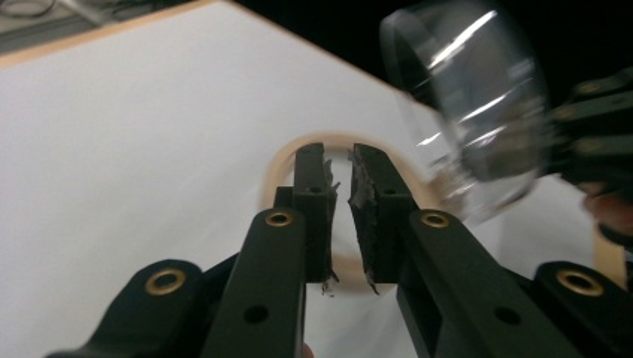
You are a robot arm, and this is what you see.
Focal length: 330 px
How far back from the lens is pixel (199, 39)? A rough figure will do.
approx. 14 in
What is the distance between the camera and pixel (320, 161)? A rough figure will do.
approx. 4 in
Estimate the distance from the camera to pixel (136, 99). A rough figure will do.
approx. 11 in
Please tell me the depth of pixel (478, 199) as seen from the camera. A rough figure will do.
approx. 6 in
For this image, determine the depth of pixel (342, 93). A rough figure will do.
approx. 14 in
